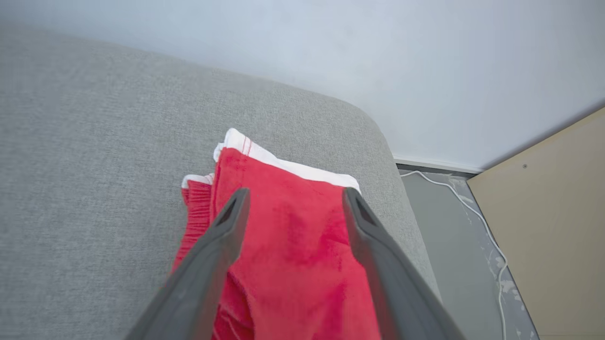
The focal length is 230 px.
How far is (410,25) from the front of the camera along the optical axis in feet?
1.187

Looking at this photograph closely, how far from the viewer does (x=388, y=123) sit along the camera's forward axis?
0.566 meters

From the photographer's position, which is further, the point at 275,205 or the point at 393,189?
the point at 393,189

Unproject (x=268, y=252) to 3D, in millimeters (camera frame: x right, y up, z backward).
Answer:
(-21, -52, -141)

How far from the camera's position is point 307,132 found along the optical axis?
0.896ft

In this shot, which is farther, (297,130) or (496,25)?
(496,25)

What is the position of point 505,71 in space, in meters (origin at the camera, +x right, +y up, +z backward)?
(0.419, 0.200, -0.461)

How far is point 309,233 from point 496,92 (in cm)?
60.4

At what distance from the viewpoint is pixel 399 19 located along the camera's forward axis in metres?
0.351

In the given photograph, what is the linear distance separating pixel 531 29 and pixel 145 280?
63.7 cm

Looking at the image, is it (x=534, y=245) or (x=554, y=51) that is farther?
(x=534, y=245)

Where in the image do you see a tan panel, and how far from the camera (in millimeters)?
[557, 227], 759 millimeters

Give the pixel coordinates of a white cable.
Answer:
[489,233]

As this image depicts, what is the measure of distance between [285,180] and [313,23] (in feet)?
0.938

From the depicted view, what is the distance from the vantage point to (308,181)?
18.4cm

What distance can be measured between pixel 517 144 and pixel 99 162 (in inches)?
40.90

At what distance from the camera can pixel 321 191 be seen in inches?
7.19

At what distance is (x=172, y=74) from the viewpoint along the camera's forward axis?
0.796 feet

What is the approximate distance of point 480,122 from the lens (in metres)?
0.613
